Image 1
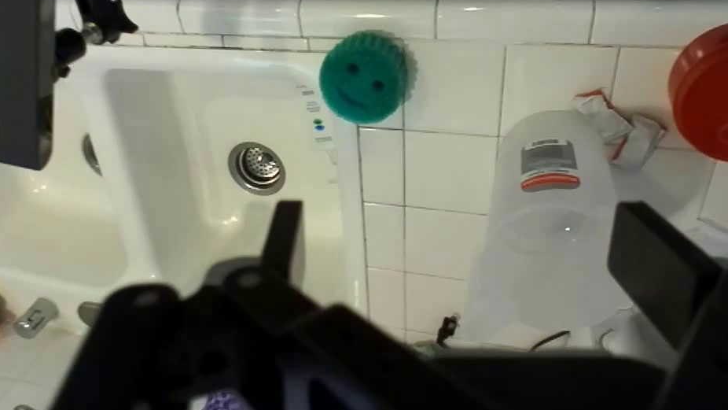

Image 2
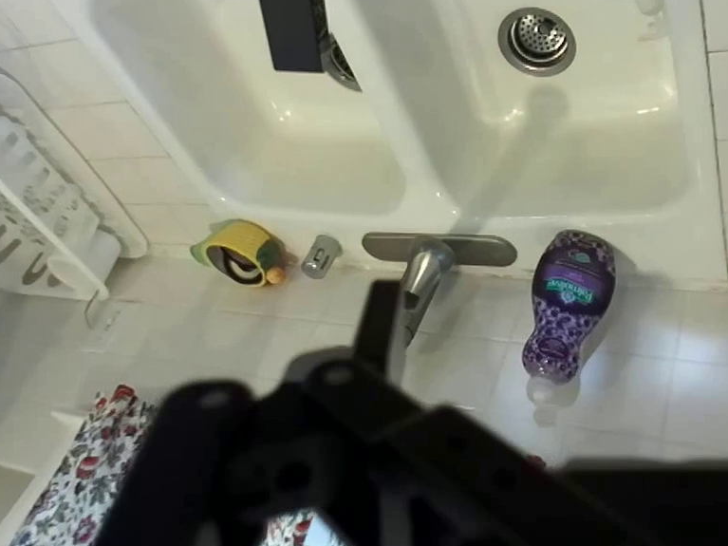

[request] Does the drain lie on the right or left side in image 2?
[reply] Right
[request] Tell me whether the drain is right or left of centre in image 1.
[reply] Left
